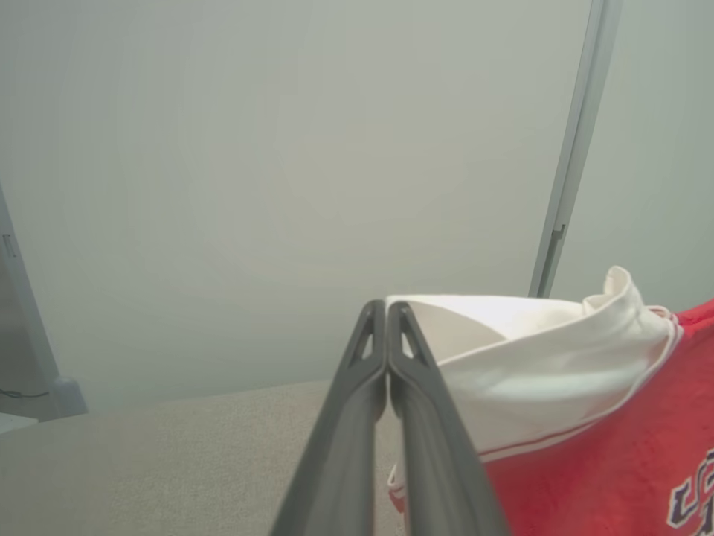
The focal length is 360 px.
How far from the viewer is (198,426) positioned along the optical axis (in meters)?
0.398

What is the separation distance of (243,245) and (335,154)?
0.219 meters

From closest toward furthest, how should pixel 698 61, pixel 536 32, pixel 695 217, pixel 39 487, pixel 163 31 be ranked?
pixel 39 487 → pixel 163 31 → pixel 536 32 → pixel 698 61 → pixel 695 217

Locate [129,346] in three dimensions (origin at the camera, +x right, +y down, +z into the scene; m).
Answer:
(-0.399, 0.139, 0.670)

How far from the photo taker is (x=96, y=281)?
621 mm

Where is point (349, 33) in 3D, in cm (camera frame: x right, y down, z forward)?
(-1.0, -35.4, 56.6)

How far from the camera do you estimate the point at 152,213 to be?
1.973 ft

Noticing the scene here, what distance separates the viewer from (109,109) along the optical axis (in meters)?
0.543

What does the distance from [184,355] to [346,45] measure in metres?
0.597

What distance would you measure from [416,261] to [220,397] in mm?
427

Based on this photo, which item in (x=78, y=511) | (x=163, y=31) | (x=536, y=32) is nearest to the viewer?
(x=78, y=511)

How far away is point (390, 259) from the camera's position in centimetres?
71.1

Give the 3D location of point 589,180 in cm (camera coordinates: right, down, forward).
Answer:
(49.7, -18.9, 74.3)

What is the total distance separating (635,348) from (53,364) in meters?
0.834

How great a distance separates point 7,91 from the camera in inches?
20.17

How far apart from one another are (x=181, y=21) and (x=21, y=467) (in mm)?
559

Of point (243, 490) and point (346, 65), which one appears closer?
point (243, 490)

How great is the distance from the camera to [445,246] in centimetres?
72.7

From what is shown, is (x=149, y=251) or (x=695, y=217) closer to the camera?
(x=149, y=251)

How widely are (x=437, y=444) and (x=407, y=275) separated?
2.215 feet

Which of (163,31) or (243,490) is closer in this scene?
(243,490)

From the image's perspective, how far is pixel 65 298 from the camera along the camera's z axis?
622mm

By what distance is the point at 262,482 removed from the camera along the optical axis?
32.1cm
